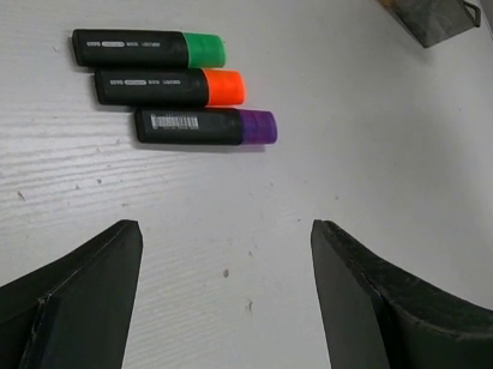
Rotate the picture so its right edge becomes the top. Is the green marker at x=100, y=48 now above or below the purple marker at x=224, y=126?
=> below
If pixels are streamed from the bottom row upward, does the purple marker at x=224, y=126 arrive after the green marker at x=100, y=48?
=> no
